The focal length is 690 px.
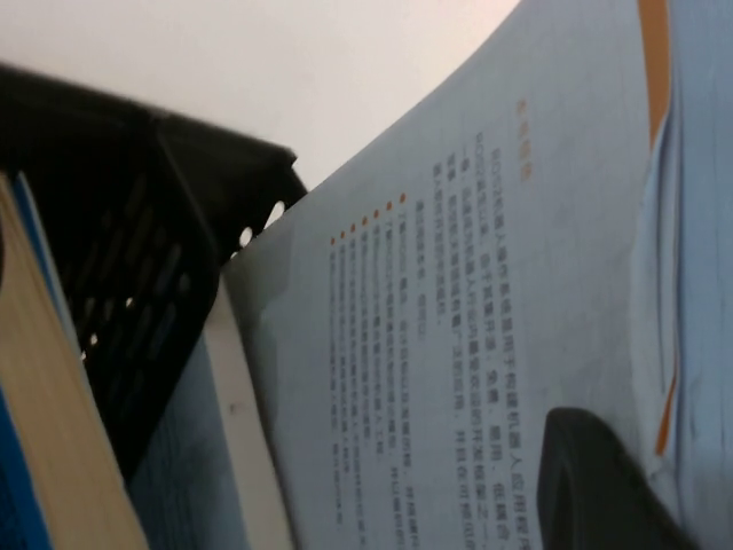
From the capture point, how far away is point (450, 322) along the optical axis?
5.64 inches

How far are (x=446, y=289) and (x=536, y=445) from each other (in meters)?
0.039

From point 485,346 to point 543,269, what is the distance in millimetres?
21

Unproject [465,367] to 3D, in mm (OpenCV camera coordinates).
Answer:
(21, 17, 138)

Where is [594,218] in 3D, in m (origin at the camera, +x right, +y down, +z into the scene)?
(0.037, -0.011, 0.111)

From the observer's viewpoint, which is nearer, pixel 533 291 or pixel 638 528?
pixel 638 528

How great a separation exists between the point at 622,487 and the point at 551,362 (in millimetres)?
35

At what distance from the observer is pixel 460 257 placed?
0.142 metres

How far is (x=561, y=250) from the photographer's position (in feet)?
0.384

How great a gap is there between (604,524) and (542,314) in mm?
49

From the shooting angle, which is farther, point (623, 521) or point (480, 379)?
point (480, 379)

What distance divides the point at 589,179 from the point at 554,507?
0.170 feet

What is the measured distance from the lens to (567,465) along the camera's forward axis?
0.303 ft

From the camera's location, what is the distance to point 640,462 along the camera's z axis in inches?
3.75

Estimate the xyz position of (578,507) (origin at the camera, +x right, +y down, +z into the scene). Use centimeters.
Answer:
(2.5, 2.6, 8.1)

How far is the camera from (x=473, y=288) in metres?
0.137

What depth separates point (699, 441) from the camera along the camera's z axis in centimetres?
8.8

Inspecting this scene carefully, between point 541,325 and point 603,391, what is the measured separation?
0.018 metres

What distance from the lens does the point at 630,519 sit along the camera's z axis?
0.077 meters

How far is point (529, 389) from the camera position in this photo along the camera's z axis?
122 mm
